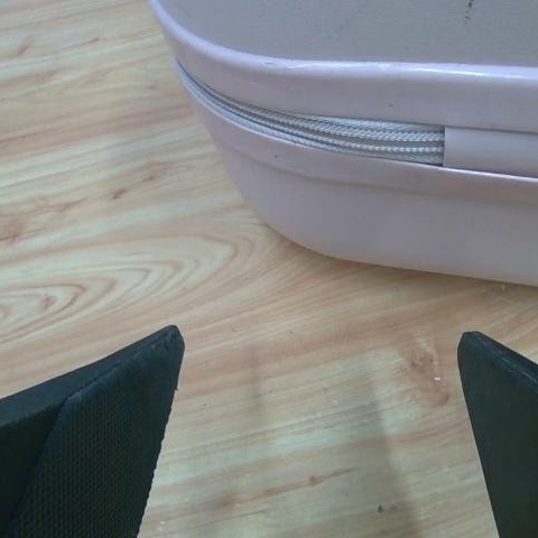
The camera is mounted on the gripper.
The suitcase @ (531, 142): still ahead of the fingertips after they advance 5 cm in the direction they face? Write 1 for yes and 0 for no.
0

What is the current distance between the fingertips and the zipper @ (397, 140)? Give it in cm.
6.2 cm

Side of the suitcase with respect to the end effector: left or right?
Right

